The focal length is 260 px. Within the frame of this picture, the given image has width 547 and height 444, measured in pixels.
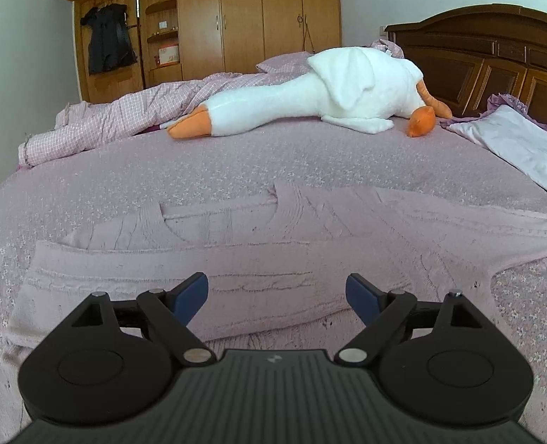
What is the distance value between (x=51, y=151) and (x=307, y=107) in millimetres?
875

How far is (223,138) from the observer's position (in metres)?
0.652

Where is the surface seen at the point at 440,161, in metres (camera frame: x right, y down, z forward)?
(0.365, -0.131, 0.488)

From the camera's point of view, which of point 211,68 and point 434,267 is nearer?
point 434,267

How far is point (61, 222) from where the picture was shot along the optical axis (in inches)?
13.63

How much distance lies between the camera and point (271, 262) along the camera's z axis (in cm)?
25.6

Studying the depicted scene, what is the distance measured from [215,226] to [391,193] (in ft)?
0.801

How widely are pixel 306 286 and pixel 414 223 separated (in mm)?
169

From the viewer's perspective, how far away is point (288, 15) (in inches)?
81.14

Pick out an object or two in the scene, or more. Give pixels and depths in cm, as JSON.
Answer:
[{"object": "small pale-pink knitted sweater", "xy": [241, 248], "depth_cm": 27.5}, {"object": "checked quilt", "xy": [111, 118], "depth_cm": 73.3}, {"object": "flowered bedspread", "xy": [206, 171], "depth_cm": 46.8}, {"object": "white plush goose", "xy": [311, 90], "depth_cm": 69.7}]

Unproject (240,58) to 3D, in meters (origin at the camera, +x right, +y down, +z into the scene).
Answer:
(-0.329, -1.607, 2.241)

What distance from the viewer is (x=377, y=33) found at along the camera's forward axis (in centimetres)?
169.1

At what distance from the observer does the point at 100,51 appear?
2.045 meters

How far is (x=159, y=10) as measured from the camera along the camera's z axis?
2105 millimetres

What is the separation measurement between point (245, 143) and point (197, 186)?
228mm

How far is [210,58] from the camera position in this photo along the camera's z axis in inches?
85.92

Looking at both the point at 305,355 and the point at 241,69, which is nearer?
the point at 305,355

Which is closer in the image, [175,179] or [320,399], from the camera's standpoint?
[320,399]
